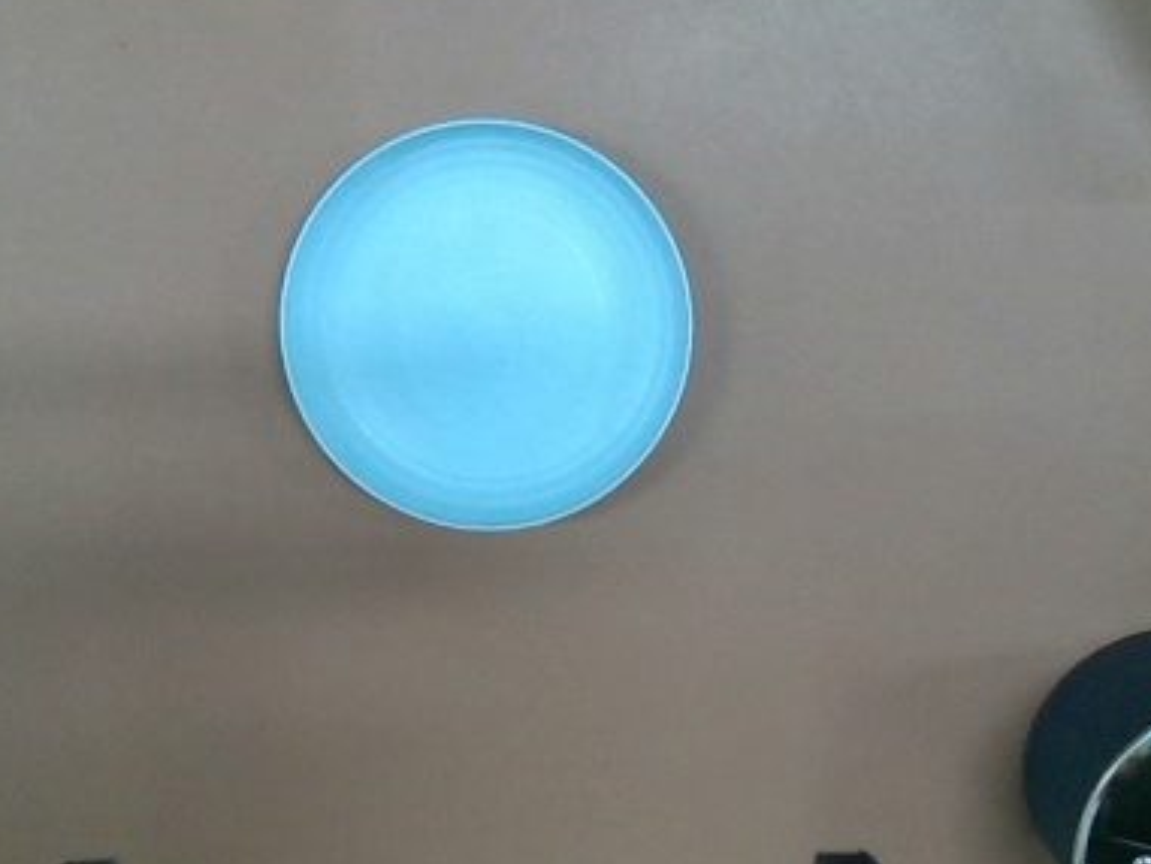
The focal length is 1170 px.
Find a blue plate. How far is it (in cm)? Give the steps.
Position in the image: (487, 321)
Opposite edges: (279, 324), (693, 324)
Span in pixels = 693 - 279 = 414 px
Real span ≈ 20.4 cm
Distance = focal length × real span / span in pixels = 1170 × 20.4 / 414 = 57.7 cm
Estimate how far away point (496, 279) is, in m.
0.580
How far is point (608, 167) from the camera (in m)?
0.556
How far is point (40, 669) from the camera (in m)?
0.636
